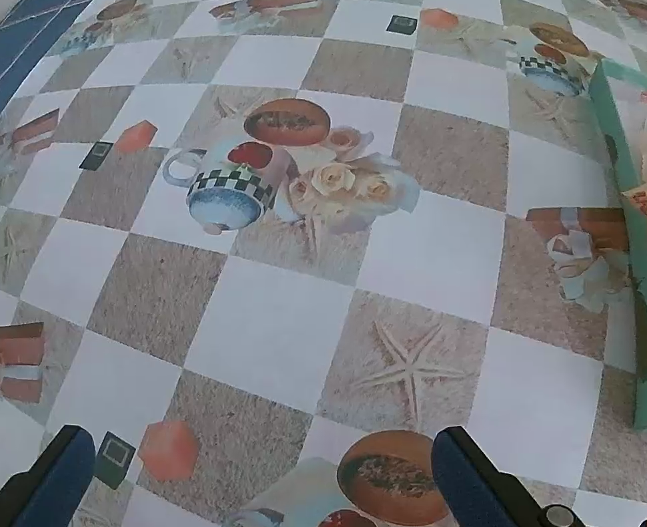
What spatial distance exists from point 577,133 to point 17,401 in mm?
374

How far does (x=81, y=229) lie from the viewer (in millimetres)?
220

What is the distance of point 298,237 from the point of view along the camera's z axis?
20.1cm

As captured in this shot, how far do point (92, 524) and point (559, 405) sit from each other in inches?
9.02

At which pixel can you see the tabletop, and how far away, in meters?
[281,314], 0.186 meters

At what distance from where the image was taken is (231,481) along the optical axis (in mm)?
154

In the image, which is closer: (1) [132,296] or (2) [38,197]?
(1) [132,296]

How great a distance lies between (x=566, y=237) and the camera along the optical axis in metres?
0.188

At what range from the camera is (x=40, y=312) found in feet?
0.652

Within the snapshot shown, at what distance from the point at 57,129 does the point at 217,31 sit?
0.499ft

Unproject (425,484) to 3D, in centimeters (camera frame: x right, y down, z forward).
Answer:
(4.6, 8.9, 14.9)

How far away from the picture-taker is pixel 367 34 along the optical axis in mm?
264

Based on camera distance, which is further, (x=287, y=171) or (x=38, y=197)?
(x=38, y=197)

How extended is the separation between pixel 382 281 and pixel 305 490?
0.323ft

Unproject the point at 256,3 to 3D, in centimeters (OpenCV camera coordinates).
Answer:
(-4.8, -22.7, 30.0)

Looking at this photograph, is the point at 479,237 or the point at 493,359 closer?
the point at 493,359

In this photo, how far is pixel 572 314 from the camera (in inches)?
6.78

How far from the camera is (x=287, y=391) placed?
171 millimetres
